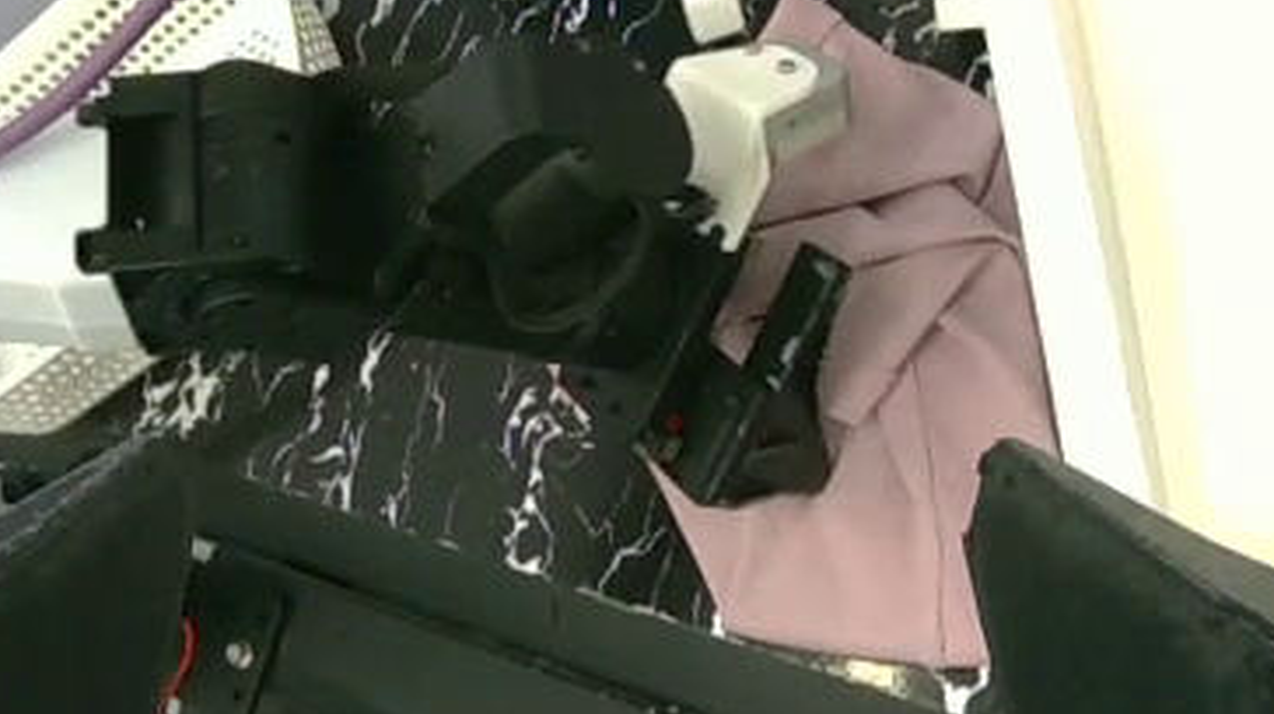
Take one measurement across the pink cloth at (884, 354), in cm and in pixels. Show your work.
Real span ≈ 23.7 cm
Edge pixels: (819, 650), (946, 80)
Span in pixels = sqrt((946 - 819)^2 + (650 - 80)^2) = 584 px
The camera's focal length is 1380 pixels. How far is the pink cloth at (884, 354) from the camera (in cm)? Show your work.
Distance from the camera = focal length * real span / span in pixels = 1380 * 23.7 / 584 = 56.0 cm
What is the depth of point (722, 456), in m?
0.484
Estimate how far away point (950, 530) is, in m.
0.516
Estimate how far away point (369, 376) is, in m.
0.733
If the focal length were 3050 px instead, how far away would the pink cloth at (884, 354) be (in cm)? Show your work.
Distance from the camera = focal length * real span / span in pixels = 3050 * 23.7 / 584 = 123.8 cm
